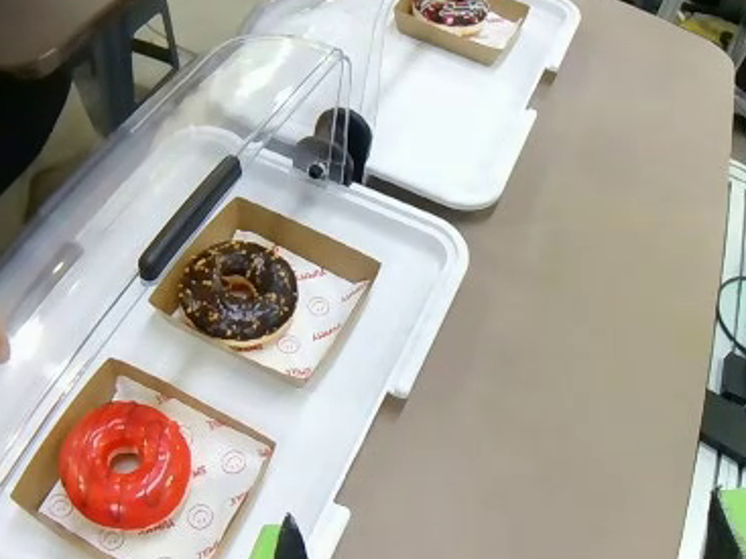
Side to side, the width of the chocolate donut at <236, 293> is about 0.092m.
